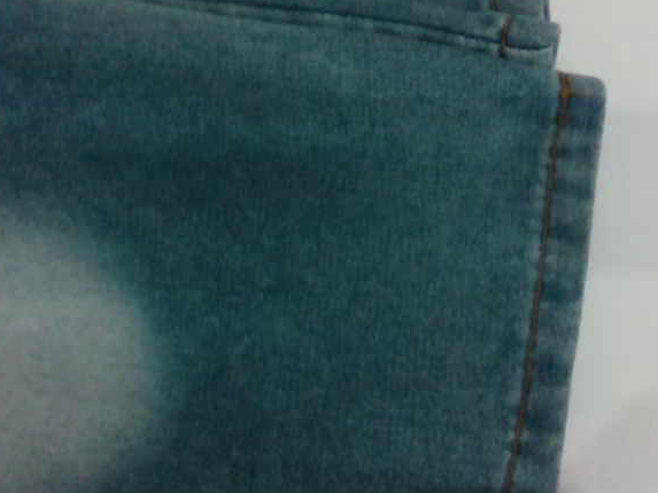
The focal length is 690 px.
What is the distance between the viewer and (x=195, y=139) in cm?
23.6

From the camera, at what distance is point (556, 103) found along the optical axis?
0.732 ft

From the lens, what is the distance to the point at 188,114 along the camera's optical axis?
9.26 inches

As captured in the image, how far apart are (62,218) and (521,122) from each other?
0.508 feet

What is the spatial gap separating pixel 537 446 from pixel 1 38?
0.211m

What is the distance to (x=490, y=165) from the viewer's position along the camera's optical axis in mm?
229

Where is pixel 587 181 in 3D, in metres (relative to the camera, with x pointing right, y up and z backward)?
(0.083, 0.021, -0.225)

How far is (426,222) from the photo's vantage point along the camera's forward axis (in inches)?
8.92

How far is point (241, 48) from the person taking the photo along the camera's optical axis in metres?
0.225

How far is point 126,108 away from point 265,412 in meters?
0.112

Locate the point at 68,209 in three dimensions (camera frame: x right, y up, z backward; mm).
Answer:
(-88, 13, -235)

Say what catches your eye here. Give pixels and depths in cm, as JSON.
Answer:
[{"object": "stitched leg hem", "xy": [536, 313], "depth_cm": 21.7}]

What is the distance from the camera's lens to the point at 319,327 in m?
0.222

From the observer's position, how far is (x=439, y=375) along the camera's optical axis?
0.707ft

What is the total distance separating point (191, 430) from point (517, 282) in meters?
0.112
